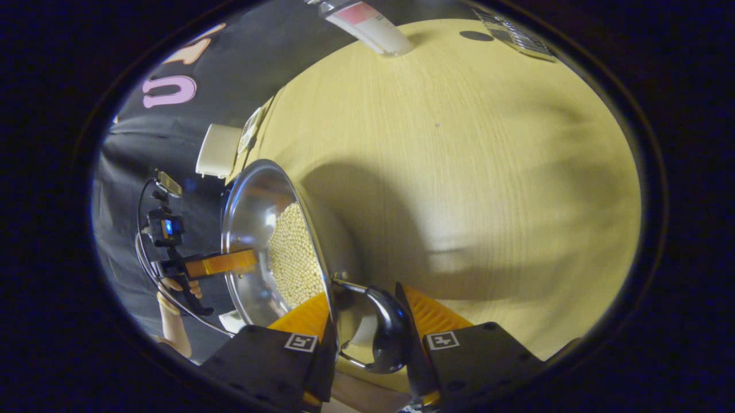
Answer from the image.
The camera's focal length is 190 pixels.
Distance between pixel [461, 213] and pixel [438, 237] please
[A] 3.0 cm [B] 1.2 cm [C] 1.9 cm
Answer:
A
what depth is pixel [438, 237] at
[A] 14.7 cm [B] 30.8 cm [C] 3.4 cm [D] 7.1 cm
Answer:
A
What's the z-distance of pixel [461, 210] from the camera?
[A] 23.8 cm [B] 13.7 cm
Answer:
B
Let me know the depth of pixel [461, 213].
[A] 47.5 cm [B] 13.7 cm [C] 25.5 cm
Answer:
B
please estimate depth for pixel [309, 281]
[A] 20.6 cm [B] 14.1 cm
Answer:
A
Is it pixel [240, 164] or pixel [343, 101] that's farther from the camera?
[A] pixel [240, 164] [B] pixel [343, 101]
Answer:
A
